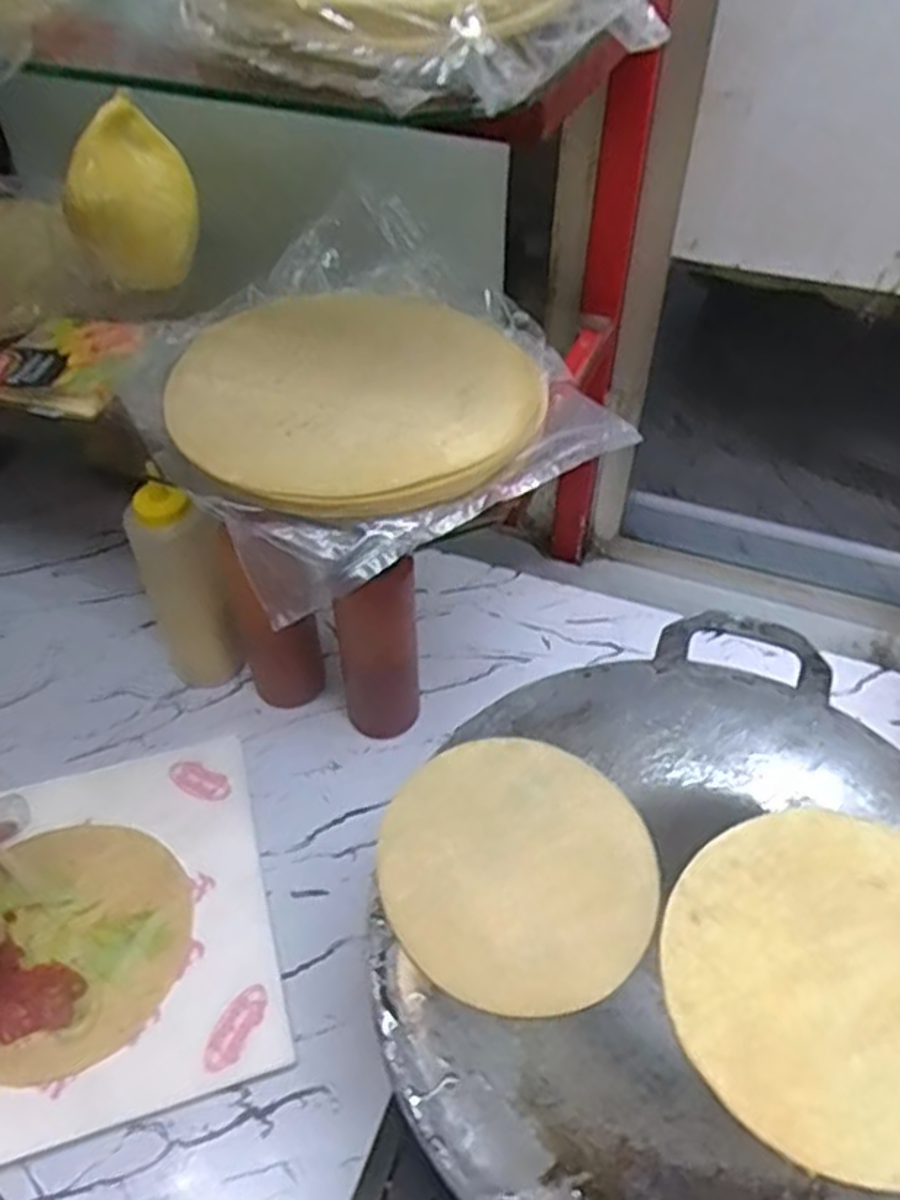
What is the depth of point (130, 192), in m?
0.598
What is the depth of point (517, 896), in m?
0.482
